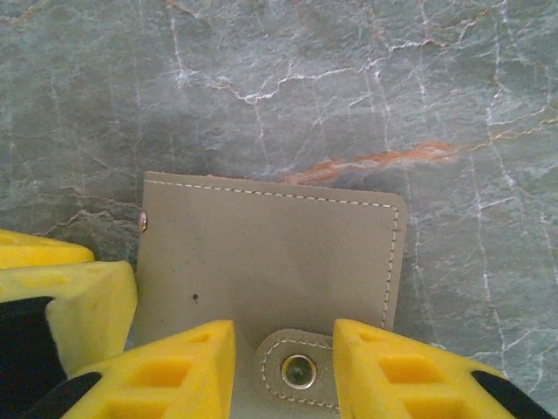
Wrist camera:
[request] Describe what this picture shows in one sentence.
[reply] A flat tan leather-like holder with stitched edges and a snap lies on a grey-green veined surface, with yellow gripper fingers reaching in from the bottom and left.
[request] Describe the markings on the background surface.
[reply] It has thin white veins and a few rusty-orange streaks.
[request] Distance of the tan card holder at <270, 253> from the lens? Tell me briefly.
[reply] Looks like 9.9 centimeters.
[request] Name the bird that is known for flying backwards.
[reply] The hummingbird
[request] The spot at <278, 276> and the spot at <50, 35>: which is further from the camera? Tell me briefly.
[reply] Farther: the spot at <50, 35>
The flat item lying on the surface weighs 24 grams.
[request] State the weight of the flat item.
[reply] It weighs 24 grams.
